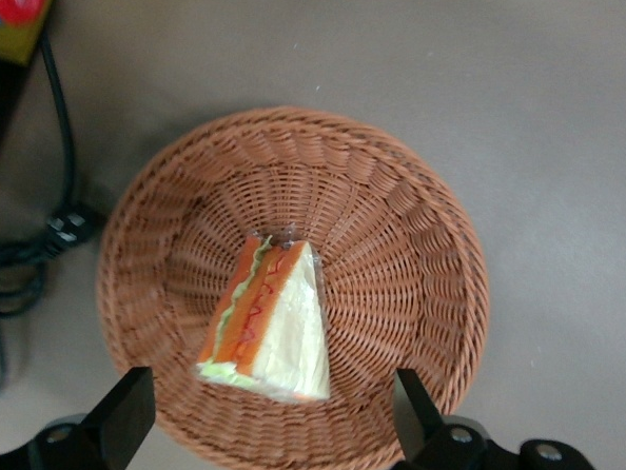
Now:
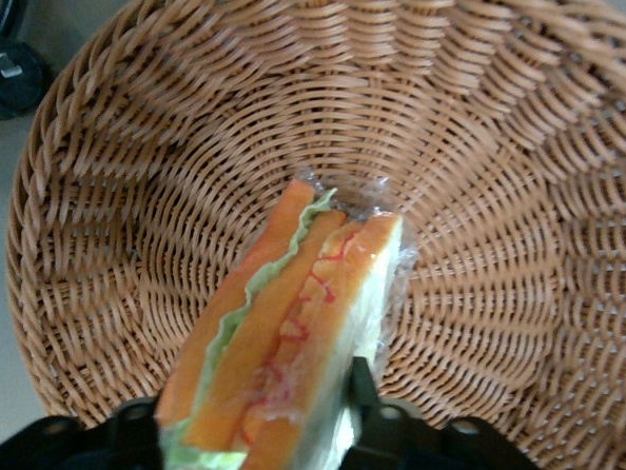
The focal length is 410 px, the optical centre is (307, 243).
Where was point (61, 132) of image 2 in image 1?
[117, 247]
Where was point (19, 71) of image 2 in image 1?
[82, 219]
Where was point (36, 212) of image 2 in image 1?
[112, 293]
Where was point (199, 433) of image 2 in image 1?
[218, 358]
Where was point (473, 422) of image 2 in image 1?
on the gripper
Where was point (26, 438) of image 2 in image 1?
on the gripper
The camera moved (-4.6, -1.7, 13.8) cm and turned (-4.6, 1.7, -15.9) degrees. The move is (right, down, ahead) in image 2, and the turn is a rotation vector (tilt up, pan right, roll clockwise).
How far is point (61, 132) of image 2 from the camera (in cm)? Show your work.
Match in image 1: (117, 247)
Lens distortion: small
With the camera's turn undone = (117, 247) rotated by (4.6, -1.7, 15.9) degrees = (112, 159)
Disparity in x = 112 - 61 = 51 px
Pixels from centre = 112 - 307 = -195 px
Depth = (focal length * move right - pixels from centre * move ahead) / disparity = (410 * (-4.6) - (-195) * 13.8) / 51 = (-1886 - (-2691)) / 51 = 805 / 51 = 15.8 cm
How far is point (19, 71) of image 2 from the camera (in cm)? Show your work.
Match in image 1: (82, 219)
Lens distortion: small
With the camera's turn undone = (82, 219) rotated by (4.6, -1.7, 15.9) degrees = (83, 121)
Disparity in x = 83 - 19 = 64 px
Pixels from centre = 83 - 307 = -224 px
Depth = (focal length * move right - pixels from centre * move ahead) / disparity = (410 * (-4.6) - (-224) * 13.8) / 64 = (-1886 - (-3091.2)) / 64 = 1205.2 / 64 = 18.8 cm
